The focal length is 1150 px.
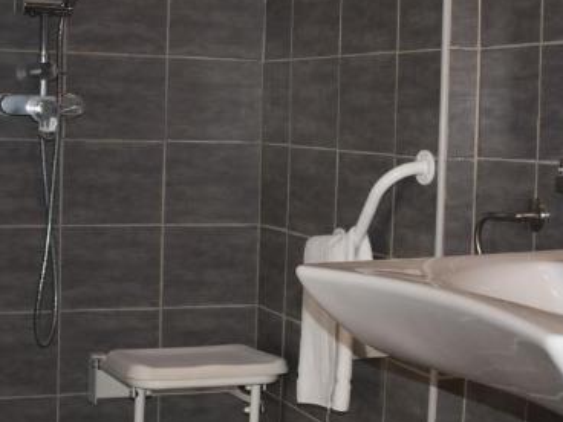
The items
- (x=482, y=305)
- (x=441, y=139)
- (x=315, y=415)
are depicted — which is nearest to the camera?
(x=482, y=305)

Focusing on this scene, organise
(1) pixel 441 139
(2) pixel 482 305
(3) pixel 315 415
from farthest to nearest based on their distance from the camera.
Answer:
(3) pixel 315 415 > (1) pixel 441 139 > (2) pixel 482 305

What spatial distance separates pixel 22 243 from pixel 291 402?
89cm

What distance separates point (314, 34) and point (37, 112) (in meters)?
0.79

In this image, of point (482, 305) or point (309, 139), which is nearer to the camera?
point (482, 305)

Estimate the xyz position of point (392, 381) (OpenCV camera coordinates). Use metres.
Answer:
(0.26, 0.41, 2.82)

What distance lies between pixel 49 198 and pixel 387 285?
1.74 meters

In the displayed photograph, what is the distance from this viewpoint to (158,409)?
3.42 metres

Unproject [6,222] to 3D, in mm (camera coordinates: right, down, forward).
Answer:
(-776, 33, 3210)

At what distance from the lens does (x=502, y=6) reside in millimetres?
2611

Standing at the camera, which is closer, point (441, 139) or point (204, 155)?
point (441, 139)

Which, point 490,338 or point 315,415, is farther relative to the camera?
point 315,415

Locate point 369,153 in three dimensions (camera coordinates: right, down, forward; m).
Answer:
(0.22, -0.15, 2.93)

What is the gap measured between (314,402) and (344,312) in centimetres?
123

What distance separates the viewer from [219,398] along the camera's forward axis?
3.50m

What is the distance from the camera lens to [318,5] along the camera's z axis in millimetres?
3177

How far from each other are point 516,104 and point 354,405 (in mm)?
899

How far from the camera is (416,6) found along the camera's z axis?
2.74 metres

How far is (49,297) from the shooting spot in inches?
129

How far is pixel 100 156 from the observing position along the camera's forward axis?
3.31 metres

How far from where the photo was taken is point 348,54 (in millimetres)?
3026

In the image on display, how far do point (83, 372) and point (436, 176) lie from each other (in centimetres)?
126

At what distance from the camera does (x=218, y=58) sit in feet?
11.3
